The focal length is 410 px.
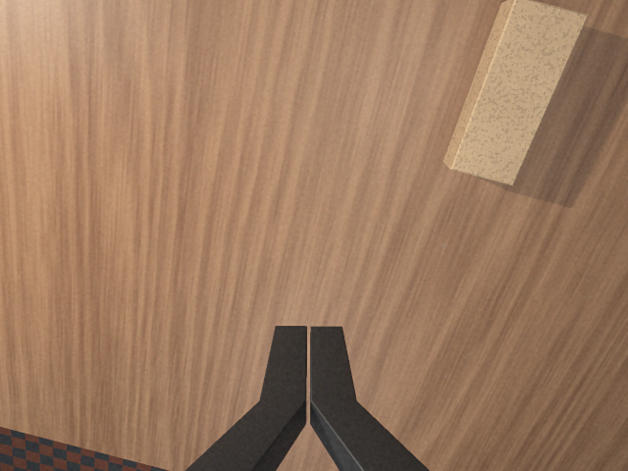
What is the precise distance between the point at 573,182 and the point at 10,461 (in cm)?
179.5

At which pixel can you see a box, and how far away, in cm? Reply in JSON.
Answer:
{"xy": [512, 88], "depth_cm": 19.1}

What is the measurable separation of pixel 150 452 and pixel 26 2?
1.066 feet

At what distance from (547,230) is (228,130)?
0.19 meters

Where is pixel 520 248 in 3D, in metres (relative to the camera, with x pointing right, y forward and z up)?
(0.122, 0.241, -0.008)

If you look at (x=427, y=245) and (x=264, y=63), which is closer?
(x=264, y=63)

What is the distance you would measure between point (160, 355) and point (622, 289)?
0.31 meters

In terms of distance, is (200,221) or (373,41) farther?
(200,221)

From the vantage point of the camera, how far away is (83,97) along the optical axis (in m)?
0.23

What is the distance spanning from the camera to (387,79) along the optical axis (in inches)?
8.48

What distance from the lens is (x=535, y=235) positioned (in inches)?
9.35

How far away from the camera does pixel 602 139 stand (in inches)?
8.48

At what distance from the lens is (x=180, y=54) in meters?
0.22

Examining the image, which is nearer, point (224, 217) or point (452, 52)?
point (452, 52)

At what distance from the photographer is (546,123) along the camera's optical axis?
0.706 ft

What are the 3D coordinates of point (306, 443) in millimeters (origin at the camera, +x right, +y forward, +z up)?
(-6, 314, -159)

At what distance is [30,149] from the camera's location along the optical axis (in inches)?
9.82

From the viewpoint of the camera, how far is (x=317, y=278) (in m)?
0.26
